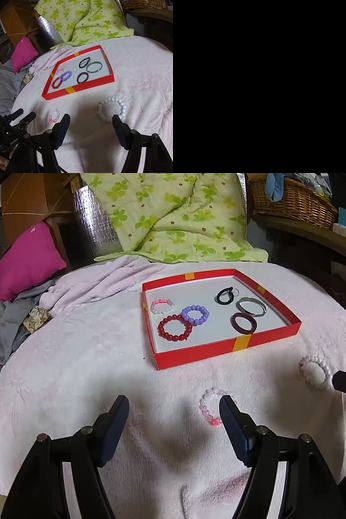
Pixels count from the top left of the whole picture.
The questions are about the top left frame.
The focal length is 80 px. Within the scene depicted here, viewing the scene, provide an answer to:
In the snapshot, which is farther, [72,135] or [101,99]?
[101,99]

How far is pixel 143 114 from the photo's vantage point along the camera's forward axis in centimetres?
13.7

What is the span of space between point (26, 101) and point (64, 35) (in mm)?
765

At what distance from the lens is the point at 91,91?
0.776 feet

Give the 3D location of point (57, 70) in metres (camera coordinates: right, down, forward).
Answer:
(-0.159, -0.091, 0.425)

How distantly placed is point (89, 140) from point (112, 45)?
1.532 feet

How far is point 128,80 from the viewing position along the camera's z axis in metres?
0.215

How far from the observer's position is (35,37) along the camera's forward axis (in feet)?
2.506

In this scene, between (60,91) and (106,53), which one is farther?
(106,53)

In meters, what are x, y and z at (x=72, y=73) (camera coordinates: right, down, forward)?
(-0.062, -0.056, 0.340)

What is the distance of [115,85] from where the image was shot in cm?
22.0

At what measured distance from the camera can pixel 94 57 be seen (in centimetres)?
36.4

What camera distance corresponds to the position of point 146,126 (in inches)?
4.64

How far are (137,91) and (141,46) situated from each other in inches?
12.51

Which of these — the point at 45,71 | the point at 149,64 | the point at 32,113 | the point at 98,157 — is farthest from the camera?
the point at 45,71

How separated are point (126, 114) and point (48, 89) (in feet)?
0.998

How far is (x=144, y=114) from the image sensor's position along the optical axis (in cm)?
13.5
